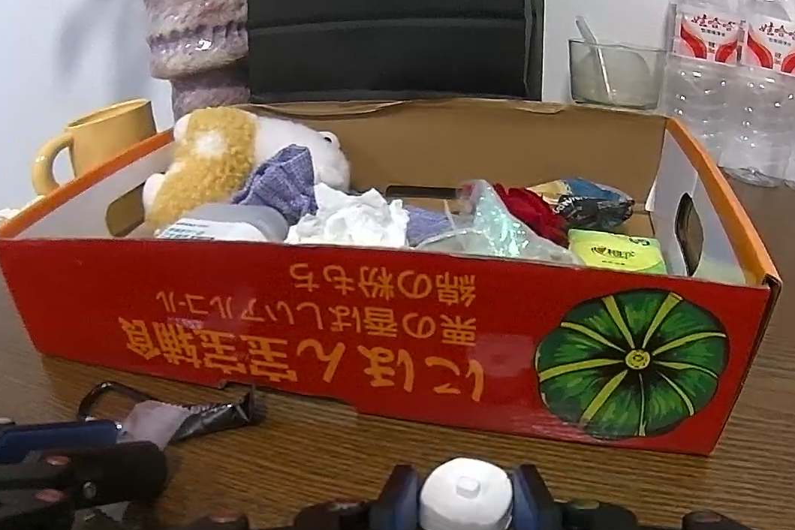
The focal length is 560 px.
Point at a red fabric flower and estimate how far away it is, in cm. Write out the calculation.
Pixel: (537, 207)
Opposite edges: (498, 184), (566, 236)
Apparent size = sqrt((566 - 498)**2 + (236 - 184)**2) = 86 px
Actual size ~ 4.1 cm
Depth = focal length * actual size / apparent size = 560 * 4.1 / 86 = 26.7 cm
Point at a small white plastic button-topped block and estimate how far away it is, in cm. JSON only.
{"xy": [478, 509], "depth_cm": 14.0}
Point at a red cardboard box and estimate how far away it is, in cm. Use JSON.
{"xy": [486, 343], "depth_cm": 17.2}
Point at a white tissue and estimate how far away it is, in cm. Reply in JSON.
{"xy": [349, 221], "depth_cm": 24.8}
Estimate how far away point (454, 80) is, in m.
0.411
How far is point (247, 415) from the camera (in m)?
0.199
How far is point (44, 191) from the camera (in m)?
0.394
